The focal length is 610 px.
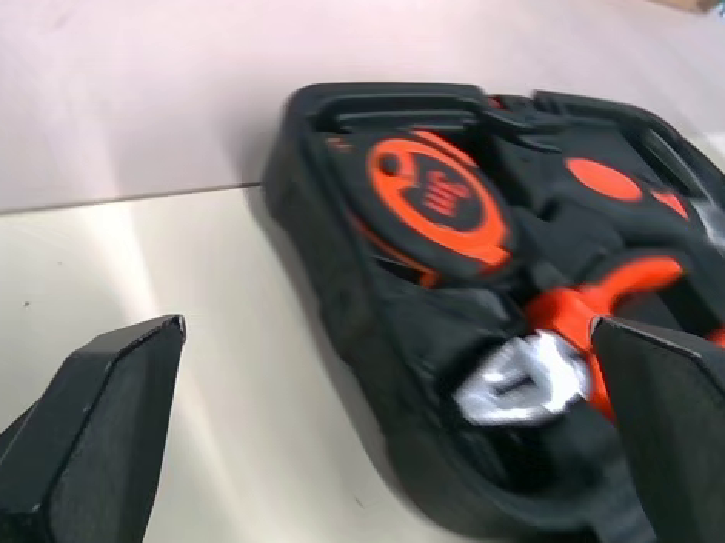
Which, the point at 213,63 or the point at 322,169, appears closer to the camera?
the point at 322,169

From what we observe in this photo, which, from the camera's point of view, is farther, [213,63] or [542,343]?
[213,63]

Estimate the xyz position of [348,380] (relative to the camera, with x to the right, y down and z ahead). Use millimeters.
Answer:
(-4, 29, 159)

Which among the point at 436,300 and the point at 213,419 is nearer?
the point at 213,419

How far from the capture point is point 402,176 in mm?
178

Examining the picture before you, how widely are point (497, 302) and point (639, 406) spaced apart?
0.282 feet

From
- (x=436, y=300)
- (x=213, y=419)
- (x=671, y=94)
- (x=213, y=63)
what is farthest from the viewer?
(x=671, y=94)

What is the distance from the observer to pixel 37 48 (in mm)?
182

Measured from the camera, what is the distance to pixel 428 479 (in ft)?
0.45

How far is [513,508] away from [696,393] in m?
0.06

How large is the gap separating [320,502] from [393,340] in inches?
1.59

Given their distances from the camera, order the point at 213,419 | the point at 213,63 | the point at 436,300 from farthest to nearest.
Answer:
the point at 213,63
the point at 436,300
the point at 213,419

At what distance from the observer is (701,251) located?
0.26m

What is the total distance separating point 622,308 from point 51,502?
0.19m

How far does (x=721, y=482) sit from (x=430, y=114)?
16.4 cm

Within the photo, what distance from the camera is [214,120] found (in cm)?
19.5

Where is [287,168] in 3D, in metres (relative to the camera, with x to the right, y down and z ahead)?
(-0.021, -0.028, 0.166)

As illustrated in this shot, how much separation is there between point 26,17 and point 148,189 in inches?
3.02

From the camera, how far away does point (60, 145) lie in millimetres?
163

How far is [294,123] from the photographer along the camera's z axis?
166 millimetres

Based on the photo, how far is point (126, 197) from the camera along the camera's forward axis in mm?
161

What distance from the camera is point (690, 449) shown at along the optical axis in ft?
0.25

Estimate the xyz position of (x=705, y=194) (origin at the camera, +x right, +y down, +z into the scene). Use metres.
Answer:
(0.164, -0.037, 0.298)
